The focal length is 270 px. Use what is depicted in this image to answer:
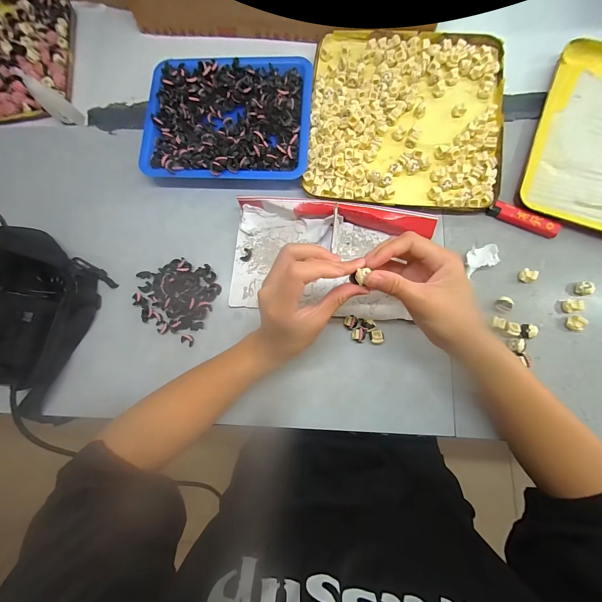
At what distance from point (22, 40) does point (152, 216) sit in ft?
1.10

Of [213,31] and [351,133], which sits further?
[213,31]

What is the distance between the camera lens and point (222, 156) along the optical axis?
1.084 feet

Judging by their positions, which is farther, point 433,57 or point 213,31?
point 213,31

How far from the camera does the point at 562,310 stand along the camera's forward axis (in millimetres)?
308

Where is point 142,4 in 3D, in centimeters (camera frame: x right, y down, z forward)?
(-22.0, -40.9, 37.5)

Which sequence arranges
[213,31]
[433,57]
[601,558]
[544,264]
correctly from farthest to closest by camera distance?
1. [213,31]
2. [433,57]
3. [544,264]
4. [601,558]

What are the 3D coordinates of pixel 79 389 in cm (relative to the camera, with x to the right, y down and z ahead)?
(-27.4, 10.9, 33.7)

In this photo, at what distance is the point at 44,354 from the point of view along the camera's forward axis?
30.9cm

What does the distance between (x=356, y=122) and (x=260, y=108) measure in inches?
4.95

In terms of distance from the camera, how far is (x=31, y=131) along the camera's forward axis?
395 millimetres

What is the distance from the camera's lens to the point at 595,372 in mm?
297

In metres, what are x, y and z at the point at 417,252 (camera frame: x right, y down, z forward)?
(0.102, -0.043, 0.238)

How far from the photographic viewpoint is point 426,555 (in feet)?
0.81

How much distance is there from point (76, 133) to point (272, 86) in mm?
297

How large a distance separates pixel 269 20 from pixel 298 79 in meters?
0.12

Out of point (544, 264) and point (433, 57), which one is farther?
point (433, 57)

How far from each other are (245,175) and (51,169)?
0.28 m

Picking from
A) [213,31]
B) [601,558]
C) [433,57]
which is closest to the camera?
[601,558]

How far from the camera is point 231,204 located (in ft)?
1.17

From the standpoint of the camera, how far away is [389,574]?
0.760ft

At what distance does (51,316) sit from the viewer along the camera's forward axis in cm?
30.9

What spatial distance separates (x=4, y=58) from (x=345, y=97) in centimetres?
50.2
